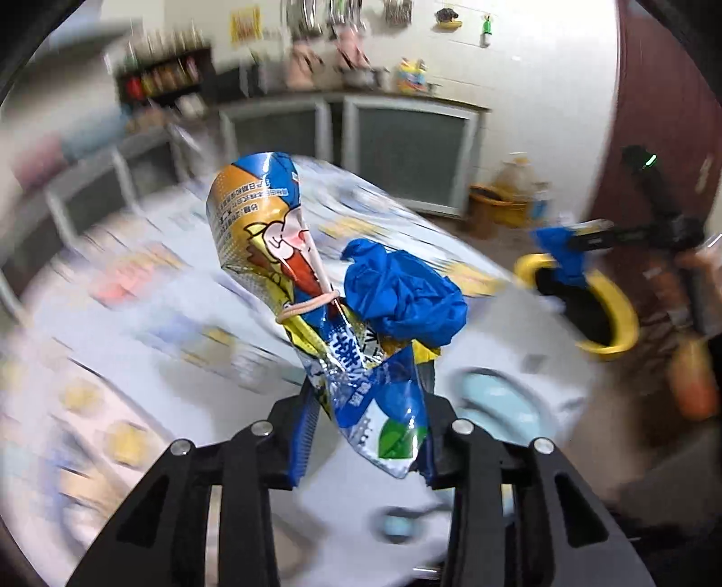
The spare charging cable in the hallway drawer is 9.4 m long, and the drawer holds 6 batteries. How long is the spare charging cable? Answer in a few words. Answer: 9.4 m
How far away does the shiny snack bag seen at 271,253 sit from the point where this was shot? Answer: 0.107 m
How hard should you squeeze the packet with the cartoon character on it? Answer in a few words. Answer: Gently, to avoid crushing the contents
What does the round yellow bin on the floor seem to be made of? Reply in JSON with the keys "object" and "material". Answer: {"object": "yellow bin", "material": "plastic"}
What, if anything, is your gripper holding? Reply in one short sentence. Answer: It is holding a shiny, colorful snack bag tied with a rubber band.
